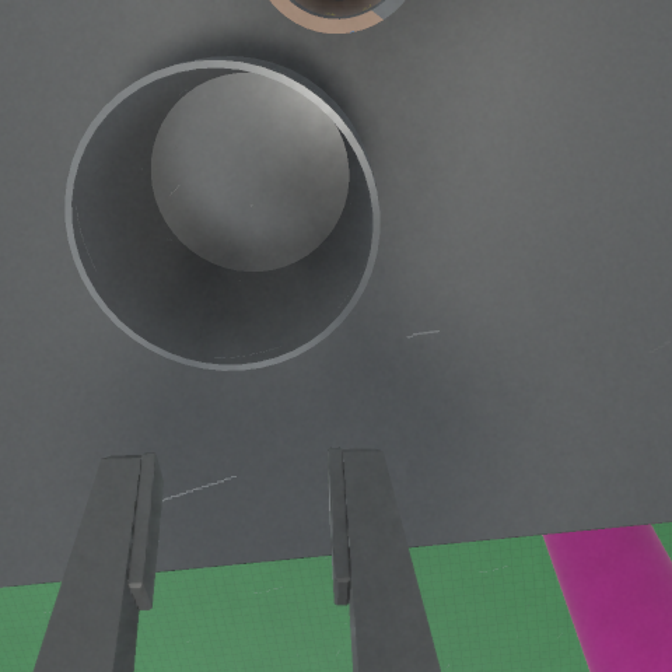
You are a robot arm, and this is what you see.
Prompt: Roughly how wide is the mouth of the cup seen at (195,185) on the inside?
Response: 85 mm

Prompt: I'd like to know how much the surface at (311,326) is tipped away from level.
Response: 89°

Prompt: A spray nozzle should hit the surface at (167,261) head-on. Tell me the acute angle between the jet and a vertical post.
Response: 81°

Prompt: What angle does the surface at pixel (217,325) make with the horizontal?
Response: 86°

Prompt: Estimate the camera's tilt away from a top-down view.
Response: 22°

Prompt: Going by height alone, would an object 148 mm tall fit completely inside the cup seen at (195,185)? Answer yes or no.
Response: no

